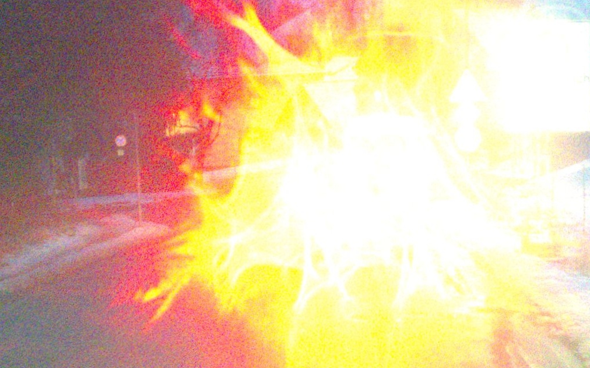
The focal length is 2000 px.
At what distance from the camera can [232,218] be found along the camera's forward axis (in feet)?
85.7

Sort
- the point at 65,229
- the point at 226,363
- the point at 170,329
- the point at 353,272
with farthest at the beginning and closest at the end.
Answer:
the point at 65,229 → the point at 353,272 → the point at 170,329 → the point at 226,363

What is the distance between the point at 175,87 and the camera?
49.5 metres

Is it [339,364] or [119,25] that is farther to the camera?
[119,25]

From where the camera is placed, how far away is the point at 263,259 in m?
25.9

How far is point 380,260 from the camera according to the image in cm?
2587

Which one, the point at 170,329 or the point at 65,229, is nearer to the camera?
the point at 170,329

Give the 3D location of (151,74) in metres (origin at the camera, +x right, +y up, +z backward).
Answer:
(-3.48, 2.62, -48.55)

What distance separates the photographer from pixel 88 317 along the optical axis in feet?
69.1

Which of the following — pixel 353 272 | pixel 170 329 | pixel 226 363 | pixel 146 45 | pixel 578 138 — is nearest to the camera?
pixel 226 363

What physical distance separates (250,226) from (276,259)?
0.55 m

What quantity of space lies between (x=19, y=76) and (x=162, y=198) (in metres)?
48.7

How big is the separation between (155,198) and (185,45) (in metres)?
27.8

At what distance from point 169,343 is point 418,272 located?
9.08 metres

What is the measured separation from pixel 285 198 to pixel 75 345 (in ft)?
30.7

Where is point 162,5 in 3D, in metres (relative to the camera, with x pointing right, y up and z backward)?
(-3.37, 4.50, -50.90)

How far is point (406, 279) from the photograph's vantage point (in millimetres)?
25720

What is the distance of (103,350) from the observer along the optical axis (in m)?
17.0

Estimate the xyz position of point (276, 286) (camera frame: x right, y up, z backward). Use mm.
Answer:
(-238, -1313, -25884)

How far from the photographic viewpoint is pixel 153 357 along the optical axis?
15966mm

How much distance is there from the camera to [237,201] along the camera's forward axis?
25927mm

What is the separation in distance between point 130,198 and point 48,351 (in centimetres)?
6357
